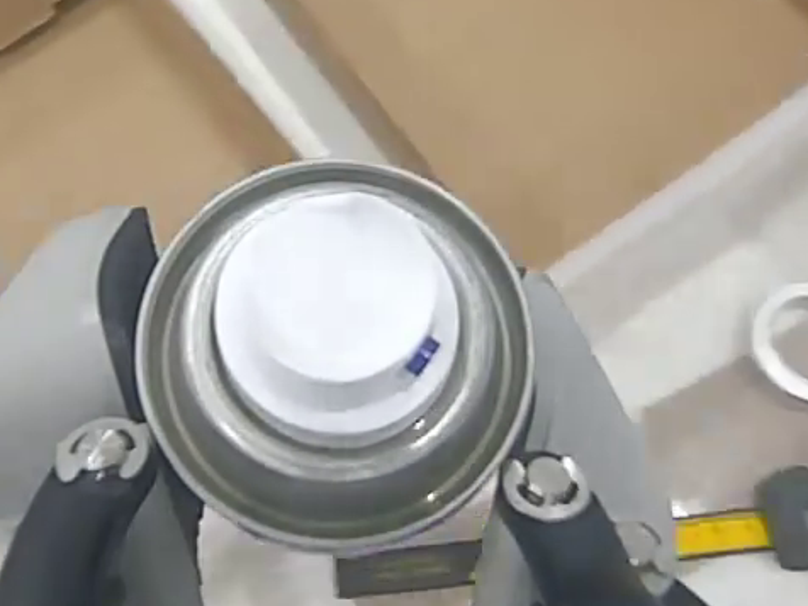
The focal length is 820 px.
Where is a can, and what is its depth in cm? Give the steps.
Location: (335, 342)
Edge pixels: (136, 358), (532, 358)
Size in the image = 532 - 136 = 396 px
Physical size ~ 4.9 cm
Depth = focal length * physical size / size in the image = 820 * 4.9 / 396 = 10.1 cm
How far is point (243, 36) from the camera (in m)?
0.416
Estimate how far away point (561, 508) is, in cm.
9.1
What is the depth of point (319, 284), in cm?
9.5
